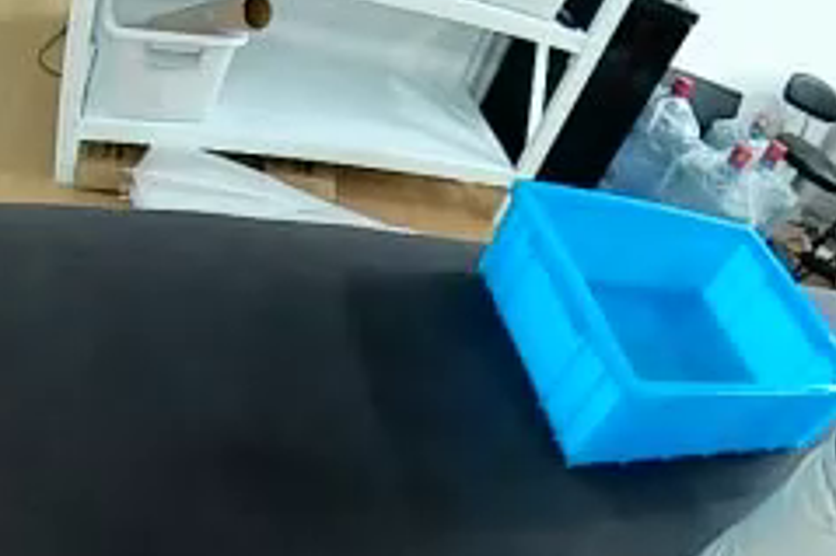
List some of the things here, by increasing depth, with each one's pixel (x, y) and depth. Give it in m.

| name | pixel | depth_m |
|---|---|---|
| white plastic bin | [155, 75] | 1.336 |
| white metal shelf | [278, 99] | 1.638 |
| clear plastic bottle | [708, 180] | 1.851 |
| clear plastic bottle | [669, 124] | 1.978 |

